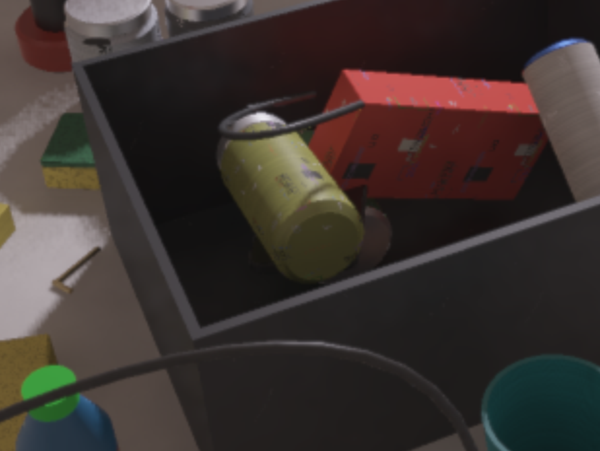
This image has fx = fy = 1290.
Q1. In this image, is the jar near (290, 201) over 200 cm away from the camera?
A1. No

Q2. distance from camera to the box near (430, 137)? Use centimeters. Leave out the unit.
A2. 92.8

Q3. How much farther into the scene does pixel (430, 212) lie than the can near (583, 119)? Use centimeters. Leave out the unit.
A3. 19.0

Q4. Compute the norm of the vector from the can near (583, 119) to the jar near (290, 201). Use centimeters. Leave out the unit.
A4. 20.7

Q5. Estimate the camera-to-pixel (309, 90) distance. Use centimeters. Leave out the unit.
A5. 103.2

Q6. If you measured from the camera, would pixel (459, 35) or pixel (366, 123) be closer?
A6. pixel (366, 123)

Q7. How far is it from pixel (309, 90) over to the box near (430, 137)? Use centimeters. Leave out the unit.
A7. 14.2

